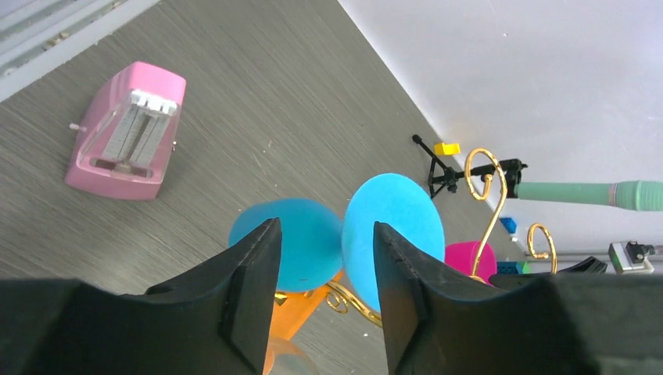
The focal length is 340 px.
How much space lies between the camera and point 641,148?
2.232 ft

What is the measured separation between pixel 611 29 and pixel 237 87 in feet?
2.036

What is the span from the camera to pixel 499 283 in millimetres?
441

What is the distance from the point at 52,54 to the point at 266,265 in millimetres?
435

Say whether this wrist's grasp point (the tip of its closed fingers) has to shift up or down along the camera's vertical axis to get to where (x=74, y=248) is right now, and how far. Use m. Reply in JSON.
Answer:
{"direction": "down", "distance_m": 0.047}

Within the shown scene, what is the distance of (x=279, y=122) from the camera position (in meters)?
0.557

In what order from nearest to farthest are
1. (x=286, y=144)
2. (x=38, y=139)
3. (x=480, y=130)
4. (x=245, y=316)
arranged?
(x=245, y=316)
(x=38, y=139)
(x=286, y=144)
(x=480, y=130)

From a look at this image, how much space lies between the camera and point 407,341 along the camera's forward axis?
8.4cm

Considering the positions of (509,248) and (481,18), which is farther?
(509,248)

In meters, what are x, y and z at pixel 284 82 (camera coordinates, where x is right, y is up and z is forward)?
(-0.081, 0.181, 0.578)

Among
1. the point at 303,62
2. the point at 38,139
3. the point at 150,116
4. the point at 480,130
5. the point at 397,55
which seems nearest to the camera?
the point at 150,116

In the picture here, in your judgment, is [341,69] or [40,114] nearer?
[40,114]

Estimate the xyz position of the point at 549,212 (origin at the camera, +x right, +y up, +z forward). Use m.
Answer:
(0.594, -0.065, 0.914)

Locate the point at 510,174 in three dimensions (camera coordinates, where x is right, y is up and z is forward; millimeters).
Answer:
(332, 25, 624)

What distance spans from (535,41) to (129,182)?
699mm

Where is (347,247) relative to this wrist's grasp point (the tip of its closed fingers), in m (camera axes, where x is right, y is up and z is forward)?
(0.011, -0.010, 0.011)

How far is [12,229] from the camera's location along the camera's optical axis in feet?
1.099

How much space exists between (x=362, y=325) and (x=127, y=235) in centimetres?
40.0

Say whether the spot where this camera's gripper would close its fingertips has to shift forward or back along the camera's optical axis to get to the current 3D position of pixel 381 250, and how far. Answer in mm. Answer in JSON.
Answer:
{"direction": "back", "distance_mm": 26}

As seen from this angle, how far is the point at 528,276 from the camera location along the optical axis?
1.460 ft

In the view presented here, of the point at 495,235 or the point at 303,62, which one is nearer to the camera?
the point at 303,62

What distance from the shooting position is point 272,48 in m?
0.574

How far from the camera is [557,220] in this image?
92.4cm

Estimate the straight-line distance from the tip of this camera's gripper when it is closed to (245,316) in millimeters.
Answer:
63

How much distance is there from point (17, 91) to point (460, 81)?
738 mm

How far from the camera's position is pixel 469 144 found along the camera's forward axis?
2.815 feet

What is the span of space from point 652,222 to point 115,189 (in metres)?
1.091
